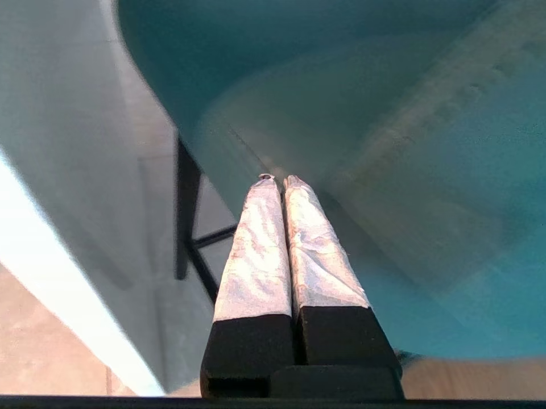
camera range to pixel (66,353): 65.5 centimetres.
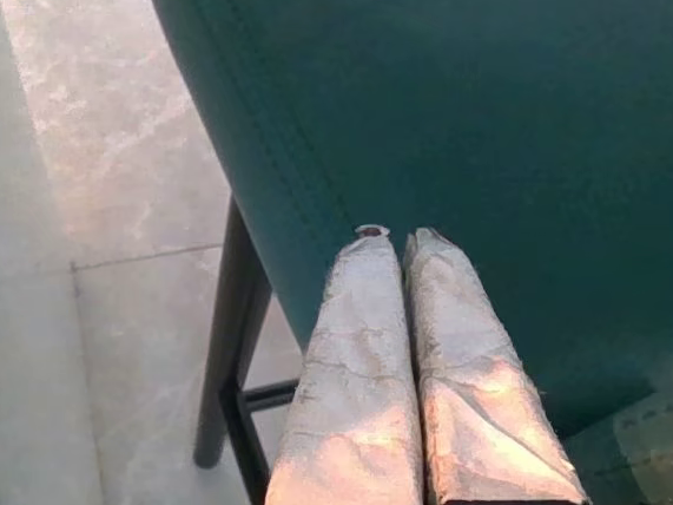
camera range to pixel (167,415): 80.4 centimetres.
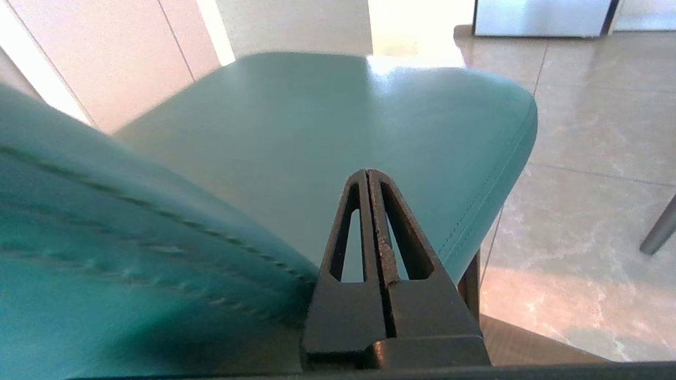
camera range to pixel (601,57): 154.7 centimetres.
